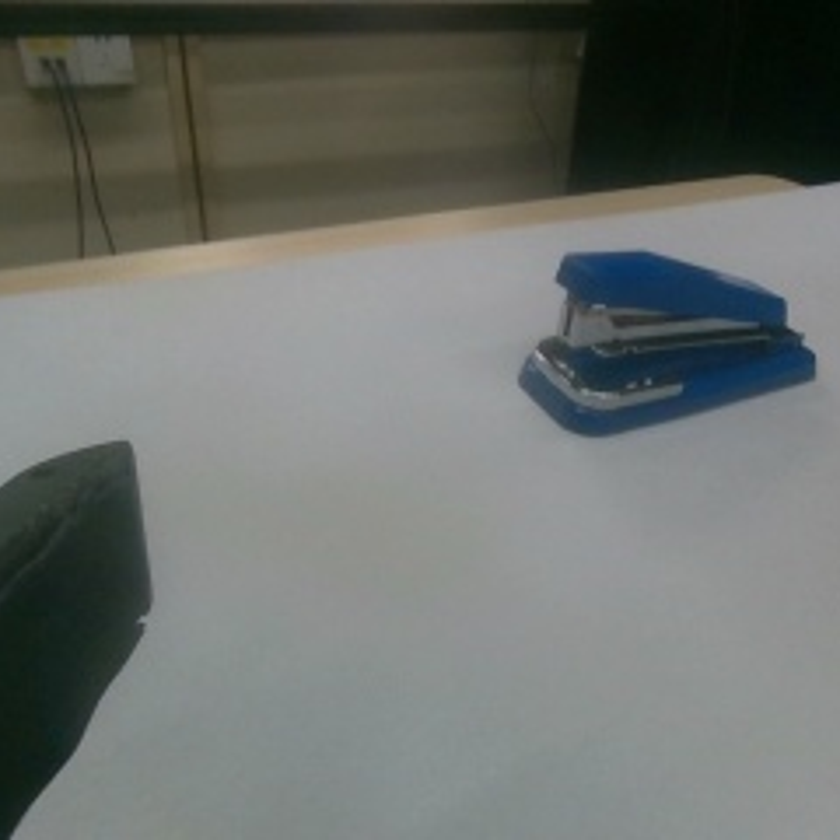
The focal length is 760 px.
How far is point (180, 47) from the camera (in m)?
1.346
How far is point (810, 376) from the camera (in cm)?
34.3
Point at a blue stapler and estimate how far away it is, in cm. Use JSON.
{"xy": [677, 341], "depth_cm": 31.5}
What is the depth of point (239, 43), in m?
1.396
